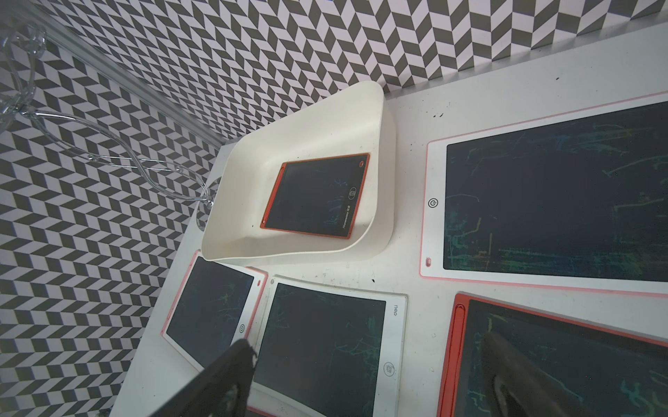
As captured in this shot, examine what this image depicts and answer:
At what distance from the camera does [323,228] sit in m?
0.393

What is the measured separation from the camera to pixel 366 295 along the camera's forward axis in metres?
0.316

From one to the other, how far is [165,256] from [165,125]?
0.369 m

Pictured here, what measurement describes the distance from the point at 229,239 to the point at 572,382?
0.517 m

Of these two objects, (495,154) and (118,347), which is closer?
(495,154)

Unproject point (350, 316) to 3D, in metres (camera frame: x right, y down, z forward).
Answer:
(0.010, 0.129, 0.318)

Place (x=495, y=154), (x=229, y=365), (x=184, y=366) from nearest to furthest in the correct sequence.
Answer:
(x=229, y=365)
(x=495, y=154)
(x=184, y=366)

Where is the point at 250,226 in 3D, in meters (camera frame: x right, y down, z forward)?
(-0.199, 0.025, 0.502)

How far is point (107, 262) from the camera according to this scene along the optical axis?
1.982ft

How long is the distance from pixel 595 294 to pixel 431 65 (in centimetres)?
36.0

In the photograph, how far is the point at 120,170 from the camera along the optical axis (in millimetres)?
621

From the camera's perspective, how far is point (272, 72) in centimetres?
48.7

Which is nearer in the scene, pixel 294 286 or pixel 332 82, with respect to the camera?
pixel 294 286

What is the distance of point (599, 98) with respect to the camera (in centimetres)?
26.8

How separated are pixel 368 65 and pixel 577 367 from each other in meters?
0.458

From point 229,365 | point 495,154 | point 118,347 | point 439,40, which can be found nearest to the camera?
point 229,365

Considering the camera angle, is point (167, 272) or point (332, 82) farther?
point (167, 272)

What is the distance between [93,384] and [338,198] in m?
0.786

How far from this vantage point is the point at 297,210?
0.440 m

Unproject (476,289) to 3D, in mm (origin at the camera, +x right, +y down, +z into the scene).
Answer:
(146, 77, 258)

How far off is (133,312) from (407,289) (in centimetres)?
77.7

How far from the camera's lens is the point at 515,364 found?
0.075 meters

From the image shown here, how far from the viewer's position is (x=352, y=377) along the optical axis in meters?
0.289
